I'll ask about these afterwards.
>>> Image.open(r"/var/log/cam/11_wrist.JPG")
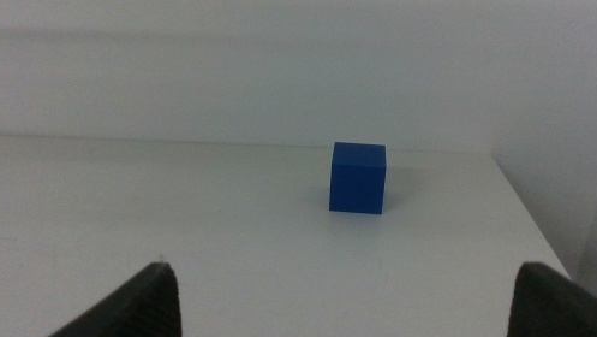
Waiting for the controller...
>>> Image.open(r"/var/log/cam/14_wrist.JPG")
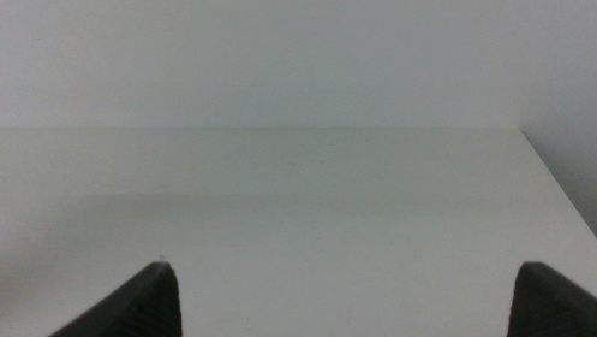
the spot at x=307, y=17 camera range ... 592 mm.
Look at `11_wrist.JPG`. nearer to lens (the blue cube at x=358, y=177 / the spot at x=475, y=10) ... The blue cube at x=358, y=177.
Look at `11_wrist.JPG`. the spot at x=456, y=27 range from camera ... 588 mm.
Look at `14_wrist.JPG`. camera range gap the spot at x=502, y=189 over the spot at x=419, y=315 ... 146 mm.
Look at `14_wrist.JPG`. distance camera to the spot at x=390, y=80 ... 620 mm.
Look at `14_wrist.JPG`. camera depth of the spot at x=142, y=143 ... 626 mm.
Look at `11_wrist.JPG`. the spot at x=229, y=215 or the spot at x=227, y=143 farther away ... The spot at x=227, y=143.
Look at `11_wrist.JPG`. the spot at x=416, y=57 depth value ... 604 mm.
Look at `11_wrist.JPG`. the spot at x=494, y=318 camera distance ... 389 mm.
